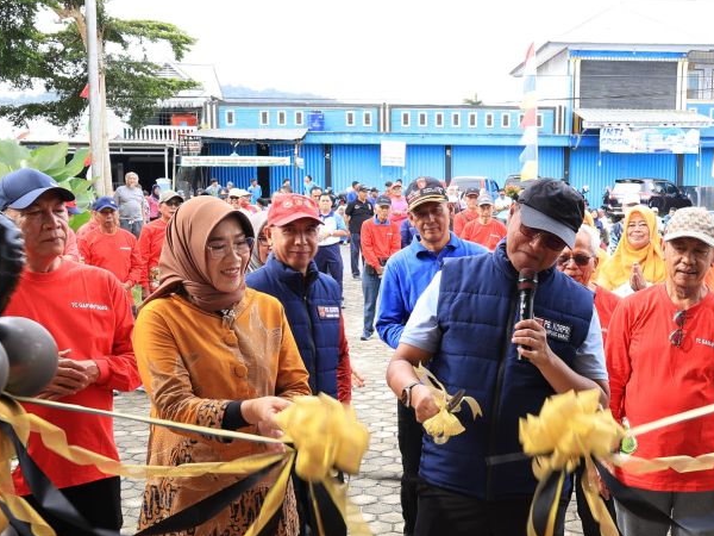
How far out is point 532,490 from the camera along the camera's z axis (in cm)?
266

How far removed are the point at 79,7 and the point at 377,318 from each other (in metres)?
21.7

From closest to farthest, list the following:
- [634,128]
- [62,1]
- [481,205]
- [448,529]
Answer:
[448,529]
[481,205]
[62,1]
[634,128]

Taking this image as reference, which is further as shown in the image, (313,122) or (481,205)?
(313,122)

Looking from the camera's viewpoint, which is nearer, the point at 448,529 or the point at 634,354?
the point at 448,529

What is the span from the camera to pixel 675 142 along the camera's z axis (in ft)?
98.7

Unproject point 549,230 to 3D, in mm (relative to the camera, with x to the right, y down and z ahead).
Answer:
(585, -114, 2663)

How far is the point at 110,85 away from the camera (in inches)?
1053

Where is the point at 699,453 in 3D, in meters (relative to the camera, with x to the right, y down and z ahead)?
(1.36, 0.74, 3.36)

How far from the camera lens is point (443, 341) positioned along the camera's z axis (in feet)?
9.31

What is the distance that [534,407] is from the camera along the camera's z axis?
270cm

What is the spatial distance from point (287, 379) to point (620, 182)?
1121 inches

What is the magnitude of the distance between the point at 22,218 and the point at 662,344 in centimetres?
241

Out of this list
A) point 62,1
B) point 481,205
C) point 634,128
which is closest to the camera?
point 481,205

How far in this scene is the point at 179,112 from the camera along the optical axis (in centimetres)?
3293

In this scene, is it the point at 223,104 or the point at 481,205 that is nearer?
the point at 481,205

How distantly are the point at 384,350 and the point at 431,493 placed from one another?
7994 mm

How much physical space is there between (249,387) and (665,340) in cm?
171

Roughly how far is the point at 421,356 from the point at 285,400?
606 millimetres

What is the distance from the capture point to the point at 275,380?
9.50ft

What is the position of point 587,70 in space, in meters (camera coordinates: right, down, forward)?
(8.64, -7.37, 32.98)

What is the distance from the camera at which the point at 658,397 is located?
3417 mm

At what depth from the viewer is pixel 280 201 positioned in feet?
15.7
